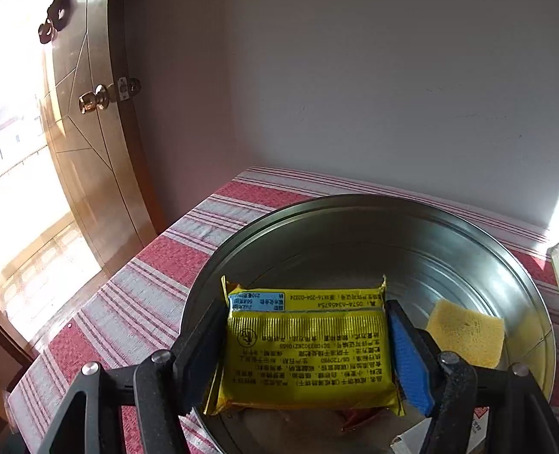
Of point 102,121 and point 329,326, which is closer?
point 329,326

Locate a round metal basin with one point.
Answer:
(529, 296)

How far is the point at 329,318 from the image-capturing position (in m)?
0.100

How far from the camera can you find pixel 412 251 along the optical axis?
249 mm

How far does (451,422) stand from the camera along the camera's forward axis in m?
0.042

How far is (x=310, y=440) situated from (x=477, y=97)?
17.78 inches

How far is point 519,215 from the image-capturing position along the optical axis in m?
0.315

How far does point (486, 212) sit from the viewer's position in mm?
333

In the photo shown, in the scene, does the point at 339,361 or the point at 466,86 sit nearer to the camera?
the point at 339,361

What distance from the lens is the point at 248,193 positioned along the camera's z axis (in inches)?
16.90

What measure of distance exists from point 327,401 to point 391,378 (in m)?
0.026

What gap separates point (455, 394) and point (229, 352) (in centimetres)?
8.3

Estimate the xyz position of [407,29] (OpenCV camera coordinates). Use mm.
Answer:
(177, -293, 272)

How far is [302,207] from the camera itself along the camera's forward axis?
25.7cm

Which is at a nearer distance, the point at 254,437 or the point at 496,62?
the point at 254,437

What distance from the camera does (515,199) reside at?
0.309 m

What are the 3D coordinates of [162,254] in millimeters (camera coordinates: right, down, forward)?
(-153, 34, 319)

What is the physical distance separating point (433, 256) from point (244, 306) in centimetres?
21.7
